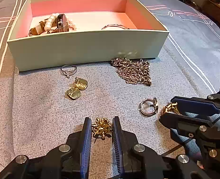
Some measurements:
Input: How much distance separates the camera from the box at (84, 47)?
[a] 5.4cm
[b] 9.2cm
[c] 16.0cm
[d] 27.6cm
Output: c
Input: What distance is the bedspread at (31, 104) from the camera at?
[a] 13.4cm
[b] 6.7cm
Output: a
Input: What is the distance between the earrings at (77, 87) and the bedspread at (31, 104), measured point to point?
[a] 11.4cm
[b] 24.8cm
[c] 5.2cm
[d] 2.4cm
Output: c
